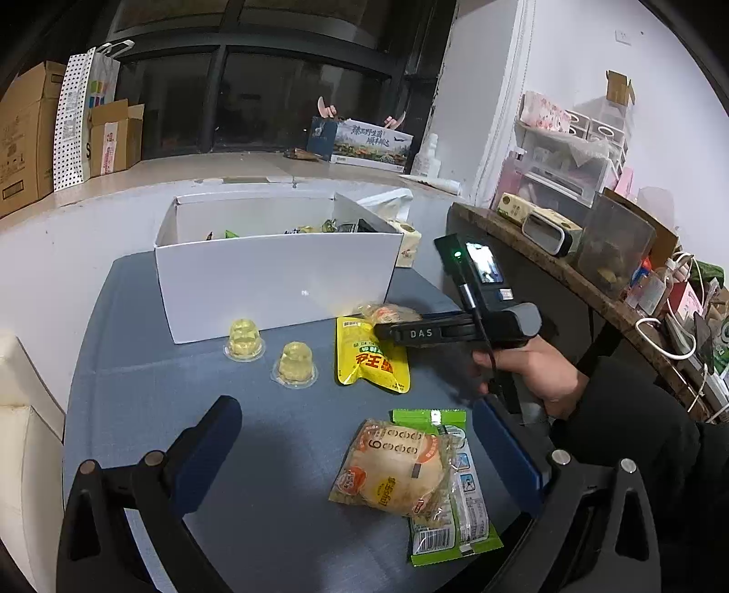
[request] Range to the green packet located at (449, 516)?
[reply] It's 0.170 m away.
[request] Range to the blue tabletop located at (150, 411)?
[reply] It's 0.198 m away.
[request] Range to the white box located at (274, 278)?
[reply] It's 0.287 m away.
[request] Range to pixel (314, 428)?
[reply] It's 0.237 m away.
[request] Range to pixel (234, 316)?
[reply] It's 0.291 m away.
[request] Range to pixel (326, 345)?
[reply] It's 0.328 m away.
